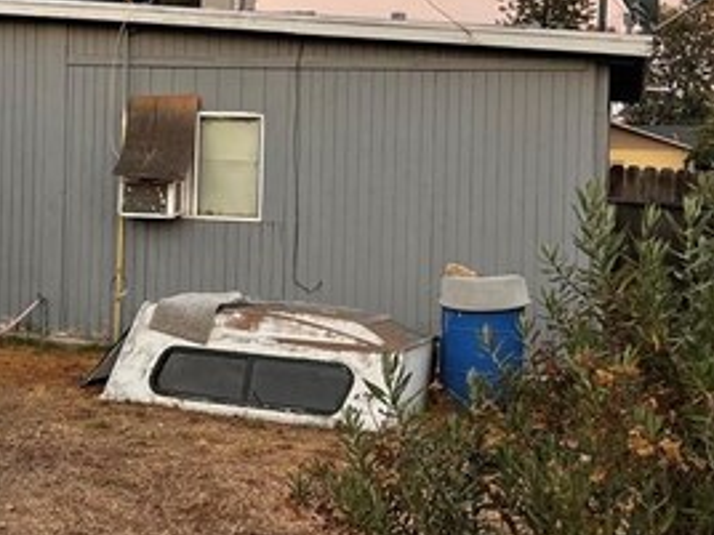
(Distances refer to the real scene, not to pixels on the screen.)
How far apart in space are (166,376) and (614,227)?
5841 mm

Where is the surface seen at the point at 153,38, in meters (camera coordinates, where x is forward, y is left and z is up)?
(9.85, 1.77, 2.00)

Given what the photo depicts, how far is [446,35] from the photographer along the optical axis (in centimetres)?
915

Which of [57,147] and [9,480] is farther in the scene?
[57,147]

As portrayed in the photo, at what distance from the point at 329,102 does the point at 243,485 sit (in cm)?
438

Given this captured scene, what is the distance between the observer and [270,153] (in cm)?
977

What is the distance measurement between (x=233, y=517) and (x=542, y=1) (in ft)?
131

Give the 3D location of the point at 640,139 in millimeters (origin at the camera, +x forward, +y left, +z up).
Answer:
(30084, -7168, 3295)

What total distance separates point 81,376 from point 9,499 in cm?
324

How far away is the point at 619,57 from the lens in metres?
8.97

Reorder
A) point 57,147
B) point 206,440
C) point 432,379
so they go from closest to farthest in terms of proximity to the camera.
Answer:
point 206,440 → point 432,379 → point 57,147

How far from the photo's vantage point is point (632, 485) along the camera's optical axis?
1.98 m

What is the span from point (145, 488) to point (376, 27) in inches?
186

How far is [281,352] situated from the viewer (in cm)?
755

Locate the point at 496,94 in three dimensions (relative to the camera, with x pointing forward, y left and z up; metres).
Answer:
(9.31, -1.11, 1.39)

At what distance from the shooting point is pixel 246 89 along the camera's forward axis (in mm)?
9776

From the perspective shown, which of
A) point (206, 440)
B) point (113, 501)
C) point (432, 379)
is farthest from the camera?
point (432, 379)

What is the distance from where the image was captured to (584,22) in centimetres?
4062

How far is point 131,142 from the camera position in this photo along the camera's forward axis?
976 cm

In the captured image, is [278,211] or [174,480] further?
[278,211]

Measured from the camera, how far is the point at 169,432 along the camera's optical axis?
23.5 ft

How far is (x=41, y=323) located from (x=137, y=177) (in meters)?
1.79

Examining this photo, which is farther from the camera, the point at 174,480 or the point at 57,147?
the point at 57,147
